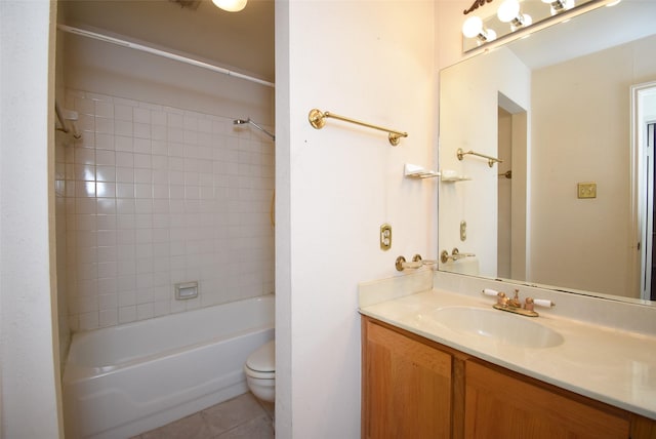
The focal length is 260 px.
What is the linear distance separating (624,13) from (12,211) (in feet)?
6.52

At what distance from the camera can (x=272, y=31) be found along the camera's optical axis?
1979 millimetres

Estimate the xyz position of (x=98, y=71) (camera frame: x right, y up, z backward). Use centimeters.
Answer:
(-154, 100, -176)

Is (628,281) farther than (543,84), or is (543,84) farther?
(543,84)

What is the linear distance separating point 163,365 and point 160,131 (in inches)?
63.7

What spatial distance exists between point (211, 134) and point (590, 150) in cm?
239

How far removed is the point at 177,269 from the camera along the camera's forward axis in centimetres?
206

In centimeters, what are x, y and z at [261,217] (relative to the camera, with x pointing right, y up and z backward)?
(-63, 1, -249)

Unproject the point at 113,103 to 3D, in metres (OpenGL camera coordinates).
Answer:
(-1.49, 0.81, -1.80)

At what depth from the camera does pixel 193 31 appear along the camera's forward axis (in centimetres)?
190

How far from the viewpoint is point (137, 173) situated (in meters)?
1.90

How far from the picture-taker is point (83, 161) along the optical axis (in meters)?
1.72

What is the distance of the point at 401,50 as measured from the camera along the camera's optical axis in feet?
4.36

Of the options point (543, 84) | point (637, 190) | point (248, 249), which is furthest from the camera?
point (248, 249)

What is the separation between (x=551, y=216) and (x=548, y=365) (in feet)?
2.41

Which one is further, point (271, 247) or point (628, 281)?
point (271, 247)

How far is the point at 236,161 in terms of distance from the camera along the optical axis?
233 centimetres

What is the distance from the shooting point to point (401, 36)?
1.33 metres

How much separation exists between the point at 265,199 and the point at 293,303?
1.68 metres

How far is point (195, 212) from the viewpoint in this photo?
214 centimetres

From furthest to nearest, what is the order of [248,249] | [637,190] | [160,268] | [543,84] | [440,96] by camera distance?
[248,249], [160,268], [440,96], [543,84], [637,190]

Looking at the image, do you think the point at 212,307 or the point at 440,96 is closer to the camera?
the point at 440,96

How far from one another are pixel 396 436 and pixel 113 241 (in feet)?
6.76
